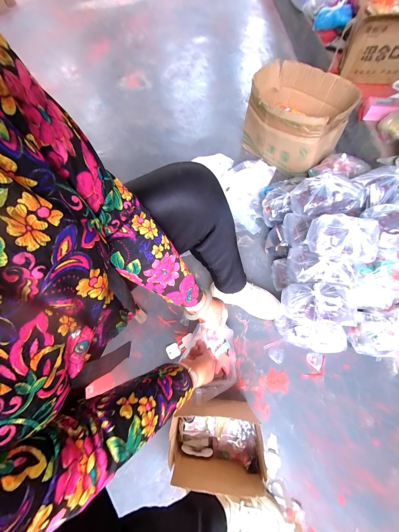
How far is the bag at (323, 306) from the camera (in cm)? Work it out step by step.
Edges: (280, 296), (356, 308)
True size ≈ 21.0 cm
Size in the image = √((356 - 280)² + (308 - 296)²) = 77 px
Focal length ≈ 200 px
Distance from the camera = focal length × true size / size in the image = 200 × 21.0 / 77 = 54.5 cm
